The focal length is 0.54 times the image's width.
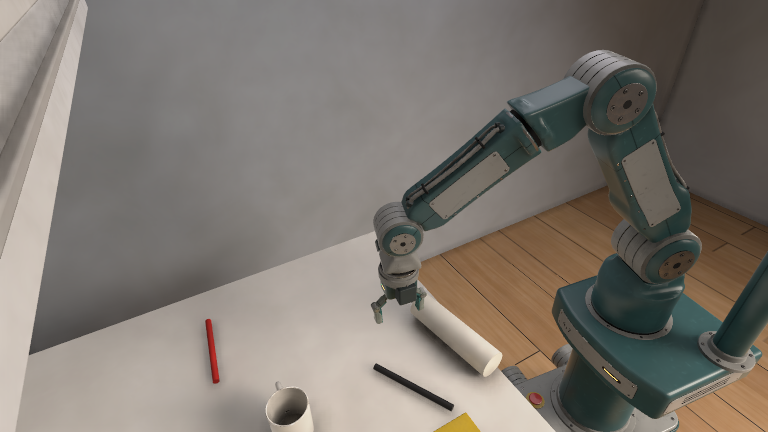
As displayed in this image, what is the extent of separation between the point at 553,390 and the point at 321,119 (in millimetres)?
1176

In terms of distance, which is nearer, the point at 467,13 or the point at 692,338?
the point at 692,338

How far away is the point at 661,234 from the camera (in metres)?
0.73

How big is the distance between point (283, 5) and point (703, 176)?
270.2 centimetres

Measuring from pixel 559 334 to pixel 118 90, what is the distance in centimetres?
189.7

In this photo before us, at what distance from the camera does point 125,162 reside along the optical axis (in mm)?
1341

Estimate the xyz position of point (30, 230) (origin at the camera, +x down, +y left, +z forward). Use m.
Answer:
(0.007, 0.172, 0.206)

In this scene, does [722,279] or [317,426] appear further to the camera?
[722,279]

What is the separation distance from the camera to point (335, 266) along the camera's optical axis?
1.17 meters

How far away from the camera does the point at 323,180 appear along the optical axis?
68.36 inches

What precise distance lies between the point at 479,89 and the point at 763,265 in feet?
4.56

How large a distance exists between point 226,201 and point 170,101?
0.40 meters

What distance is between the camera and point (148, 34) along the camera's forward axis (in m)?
1.21

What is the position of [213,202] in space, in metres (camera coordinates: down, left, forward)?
(-0.049, 0.623, 1.551)

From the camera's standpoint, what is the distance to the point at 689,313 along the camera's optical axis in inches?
34.82

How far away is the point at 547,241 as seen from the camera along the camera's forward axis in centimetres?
240.3

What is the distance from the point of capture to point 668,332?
2.776 feet

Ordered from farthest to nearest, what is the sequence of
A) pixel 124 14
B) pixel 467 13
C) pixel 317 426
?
pixel 467 13 > pixel 124 14 > pixel 317 426

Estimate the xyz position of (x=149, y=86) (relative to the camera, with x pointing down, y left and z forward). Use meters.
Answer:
(-0.388, 0.702, 1.270)

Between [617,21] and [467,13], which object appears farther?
[617,21]

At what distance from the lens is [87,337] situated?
39.38 inches

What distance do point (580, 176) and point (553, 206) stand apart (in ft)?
0.81

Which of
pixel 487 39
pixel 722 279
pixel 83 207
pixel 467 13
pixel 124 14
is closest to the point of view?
pixel 124 14
